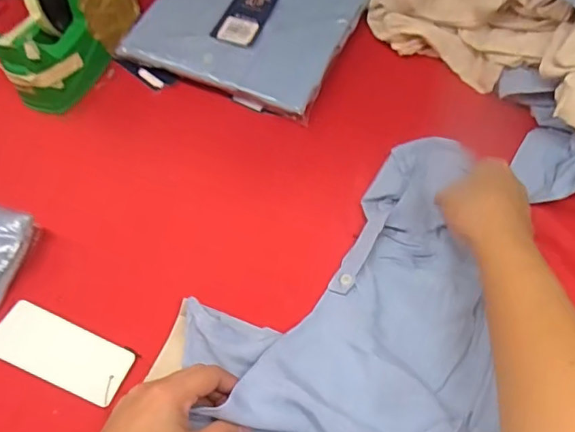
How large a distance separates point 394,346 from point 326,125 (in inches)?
9.44

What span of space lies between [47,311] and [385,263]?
0.307m

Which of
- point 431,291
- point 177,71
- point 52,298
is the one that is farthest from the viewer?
point 177,71

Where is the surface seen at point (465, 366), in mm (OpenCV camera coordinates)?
(143, 120, 393)

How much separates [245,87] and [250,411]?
1.082 feet

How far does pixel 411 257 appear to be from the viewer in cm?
44.5

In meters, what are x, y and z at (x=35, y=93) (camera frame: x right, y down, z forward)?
(-0.244, -0.116, 0.572)

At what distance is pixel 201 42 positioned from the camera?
571 mm

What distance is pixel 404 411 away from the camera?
1.223ft

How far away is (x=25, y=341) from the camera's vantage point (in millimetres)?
481

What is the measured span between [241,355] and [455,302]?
7.18 inches

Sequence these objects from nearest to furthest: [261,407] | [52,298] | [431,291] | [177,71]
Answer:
[261,407], [431,291], [52,298], [177,71]

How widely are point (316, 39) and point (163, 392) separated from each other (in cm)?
39.7

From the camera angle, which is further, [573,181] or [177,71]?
[177,71]

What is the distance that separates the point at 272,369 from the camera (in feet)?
1.286

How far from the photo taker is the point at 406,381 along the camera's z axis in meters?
0.381

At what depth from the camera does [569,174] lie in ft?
1.485

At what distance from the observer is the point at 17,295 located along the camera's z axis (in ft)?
1.579

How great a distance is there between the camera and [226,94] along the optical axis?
1.885 ft

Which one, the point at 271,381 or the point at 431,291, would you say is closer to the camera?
the point at 271,381

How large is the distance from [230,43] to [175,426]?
0.390m

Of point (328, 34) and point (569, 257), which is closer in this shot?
point (569, 257)

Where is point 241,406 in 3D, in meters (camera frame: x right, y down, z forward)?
(-0.031, 0.137, 0.365)
